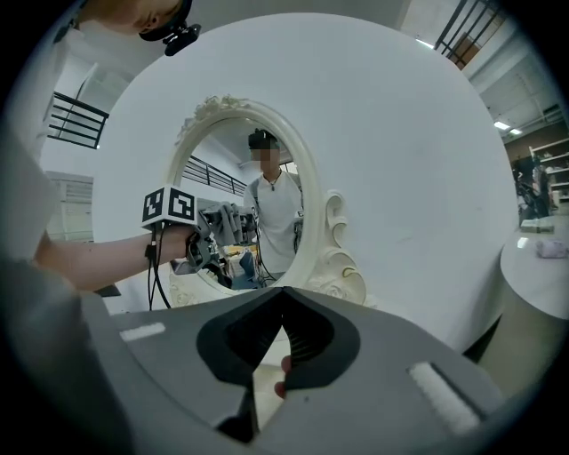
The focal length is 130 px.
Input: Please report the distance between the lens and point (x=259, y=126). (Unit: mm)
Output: 348 mm
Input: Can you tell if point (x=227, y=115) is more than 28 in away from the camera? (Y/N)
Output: N
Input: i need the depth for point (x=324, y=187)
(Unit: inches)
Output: 11.5 in
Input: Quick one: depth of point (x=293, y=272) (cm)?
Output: 31.9 cm
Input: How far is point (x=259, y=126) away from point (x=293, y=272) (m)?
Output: 0.424 m
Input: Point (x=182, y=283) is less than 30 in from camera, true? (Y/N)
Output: Y
